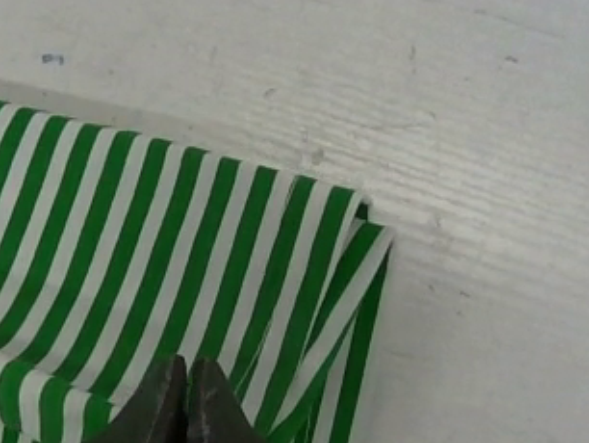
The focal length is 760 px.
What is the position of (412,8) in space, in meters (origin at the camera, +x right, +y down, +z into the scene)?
(0.032, -0.058, 0.216)

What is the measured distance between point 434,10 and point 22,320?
5.69 inches

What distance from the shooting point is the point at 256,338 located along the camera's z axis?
20.9 centimetres

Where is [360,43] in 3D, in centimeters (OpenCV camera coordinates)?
(1.8, -4.9, 21.7)

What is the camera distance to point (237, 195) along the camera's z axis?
8.48 inches

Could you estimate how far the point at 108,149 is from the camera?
0.717 ft

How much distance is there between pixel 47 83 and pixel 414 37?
0.106m

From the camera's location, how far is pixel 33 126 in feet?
0.722

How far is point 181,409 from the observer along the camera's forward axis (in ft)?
0.373

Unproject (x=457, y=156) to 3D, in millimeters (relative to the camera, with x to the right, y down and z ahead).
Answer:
(44, -17, 214)

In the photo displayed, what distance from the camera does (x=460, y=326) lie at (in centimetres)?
21.2

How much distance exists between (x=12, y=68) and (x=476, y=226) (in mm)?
142

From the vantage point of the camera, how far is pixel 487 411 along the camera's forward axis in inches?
8.30

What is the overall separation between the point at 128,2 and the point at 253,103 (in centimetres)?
4.7

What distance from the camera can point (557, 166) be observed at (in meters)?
0.213

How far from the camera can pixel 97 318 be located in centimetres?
21.2

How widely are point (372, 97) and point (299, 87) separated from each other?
0.81 inches
